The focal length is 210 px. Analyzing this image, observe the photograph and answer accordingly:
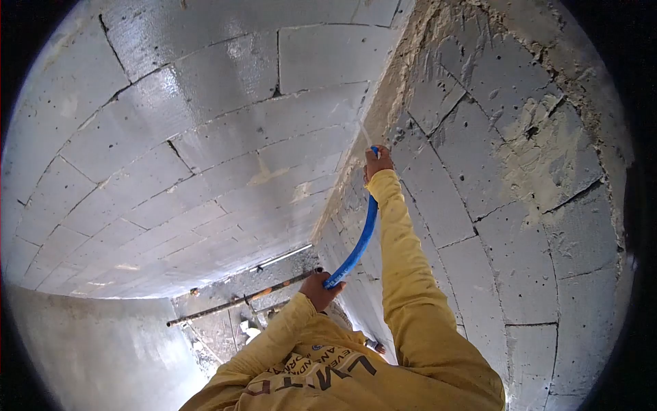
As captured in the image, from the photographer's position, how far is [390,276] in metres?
0.35

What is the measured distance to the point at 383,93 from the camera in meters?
0.58

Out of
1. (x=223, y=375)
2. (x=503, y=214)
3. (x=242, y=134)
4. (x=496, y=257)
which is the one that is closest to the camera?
(x=223, y=375)

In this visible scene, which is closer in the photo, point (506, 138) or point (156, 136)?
point (506, 138)

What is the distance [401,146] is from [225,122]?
54.3cm

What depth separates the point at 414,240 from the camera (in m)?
0.36

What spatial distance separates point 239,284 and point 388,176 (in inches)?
109.42

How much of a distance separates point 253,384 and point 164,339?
272.2 cm

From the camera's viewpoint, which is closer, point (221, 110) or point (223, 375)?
point (223, 375)

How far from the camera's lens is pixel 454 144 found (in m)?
0.43

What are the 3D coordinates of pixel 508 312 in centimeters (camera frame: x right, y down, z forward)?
(53.6, 27.5, 36.0)

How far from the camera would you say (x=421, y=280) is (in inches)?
12.42

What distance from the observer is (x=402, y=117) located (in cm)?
56.8

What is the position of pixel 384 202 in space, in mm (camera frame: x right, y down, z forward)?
(132, -26, 415)

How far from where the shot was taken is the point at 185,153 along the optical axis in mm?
496

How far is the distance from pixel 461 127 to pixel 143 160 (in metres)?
0.83

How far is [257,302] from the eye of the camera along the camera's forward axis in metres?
2.68

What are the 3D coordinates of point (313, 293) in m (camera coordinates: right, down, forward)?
(-0.013, 0.167, 0.432)

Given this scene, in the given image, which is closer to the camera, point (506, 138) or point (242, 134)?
point (506, 138)

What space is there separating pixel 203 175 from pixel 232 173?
0.384ft

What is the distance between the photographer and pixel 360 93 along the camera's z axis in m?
0.59

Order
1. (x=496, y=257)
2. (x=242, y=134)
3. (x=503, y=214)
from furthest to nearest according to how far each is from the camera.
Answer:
(x=242, y=134) > (x=496, y=257) > (x=503, y=214)

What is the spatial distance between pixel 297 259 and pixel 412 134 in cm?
251.8
